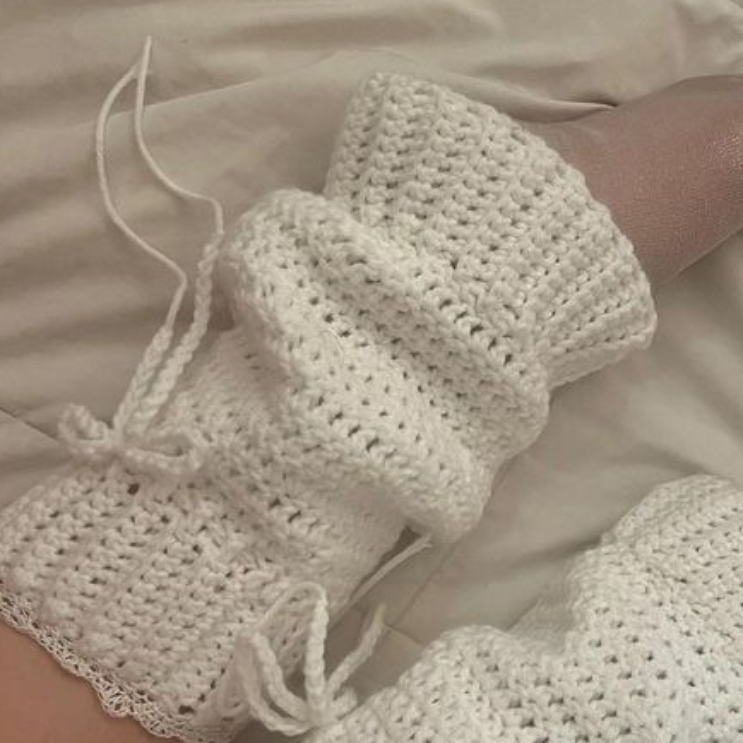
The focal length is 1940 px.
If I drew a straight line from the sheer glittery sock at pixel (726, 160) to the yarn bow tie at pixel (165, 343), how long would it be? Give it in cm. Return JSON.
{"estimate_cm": 27.5}
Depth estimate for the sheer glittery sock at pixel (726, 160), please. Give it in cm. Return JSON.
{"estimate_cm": 91.3}
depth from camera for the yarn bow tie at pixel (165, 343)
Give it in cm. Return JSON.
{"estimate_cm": 87.4}
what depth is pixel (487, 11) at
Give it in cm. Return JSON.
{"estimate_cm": 92.7}
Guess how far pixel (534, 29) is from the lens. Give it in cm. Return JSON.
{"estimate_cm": 93.0}
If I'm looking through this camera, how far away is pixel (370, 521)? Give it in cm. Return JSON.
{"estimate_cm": 86.5}
